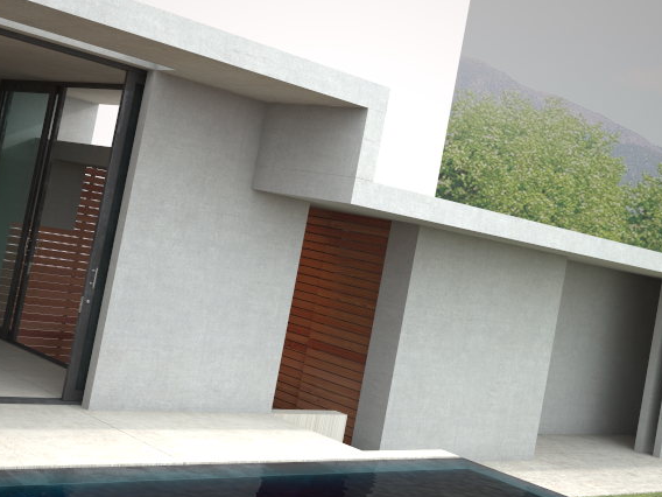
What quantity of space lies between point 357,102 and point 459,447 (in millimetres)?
5984

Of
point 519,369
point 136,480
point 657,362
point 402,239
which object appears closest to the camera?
point 136,480

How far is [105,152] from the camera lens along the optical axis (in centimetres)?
1286

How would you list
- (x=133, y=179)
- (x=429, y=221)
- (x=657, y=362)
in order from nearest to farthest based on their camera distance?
(x=133, y=179) → (x=429, y=221) → (x=657, y=362)

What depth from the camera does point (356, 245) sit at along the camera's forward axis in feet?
45.1

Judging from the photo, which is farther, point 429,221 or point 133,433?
point 429,221

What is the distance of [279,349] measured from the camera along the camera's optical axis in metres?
11.3

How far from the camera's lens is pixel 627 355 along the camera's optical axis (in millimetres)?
19386

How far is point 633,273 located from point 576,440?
3.42 m

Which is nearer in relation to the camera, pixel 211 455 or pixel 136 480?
pixel 136 480

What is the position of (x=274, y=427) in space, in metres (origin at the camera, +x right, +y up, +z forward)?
(-0.58, -1.81, 10.65)

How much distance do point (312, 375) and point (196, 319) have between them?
3826mm

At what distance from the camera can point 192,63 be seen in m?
8.85

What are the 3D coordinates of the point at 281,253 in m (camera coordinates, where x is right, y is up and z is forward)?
(-0.54, -0.05, 11.17)

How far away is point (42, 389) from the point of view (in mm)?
10214

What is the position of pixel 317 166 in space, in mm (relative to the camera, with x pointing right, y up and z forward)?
(-132, 808, 10061)

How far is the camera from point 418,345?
12.9 meters

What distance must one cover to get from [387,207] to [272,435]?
8.21 feet

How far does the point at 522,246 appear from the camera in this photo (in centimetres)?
1418

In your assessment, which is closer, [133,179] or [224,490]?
[224,490]

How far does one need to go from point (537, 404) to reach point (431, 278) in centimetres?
318

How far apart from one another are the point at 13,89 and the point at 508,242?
6.75 meters

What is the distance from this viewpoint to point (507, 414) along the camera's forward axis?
1444 centimetres
